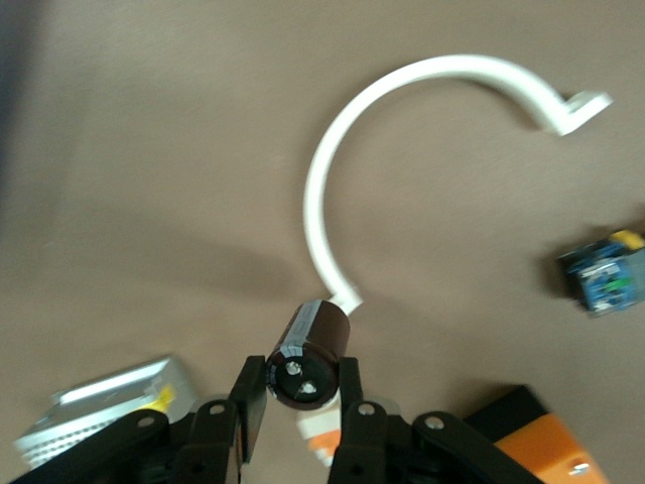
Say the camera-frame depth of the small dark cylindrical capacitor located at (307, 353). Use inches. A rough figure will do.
It's about 6 inches away.

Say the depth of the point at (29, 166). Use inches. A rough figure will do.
It's about 9 inches away.

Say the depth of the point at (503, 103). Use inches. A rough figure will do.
It's about 9 inches away.

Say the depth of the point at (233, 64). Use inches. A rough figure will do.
It's about 9 inches away.

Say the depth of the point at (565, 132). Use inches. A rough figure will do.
It's about 9 inches away.

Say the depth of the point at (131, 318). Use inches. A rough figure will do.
It's about 10 inches away.

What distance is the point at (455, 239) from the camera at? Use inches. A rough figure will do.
Close to 9 inches.

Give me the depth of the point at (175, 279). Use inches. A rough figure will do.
Around 10 inches.

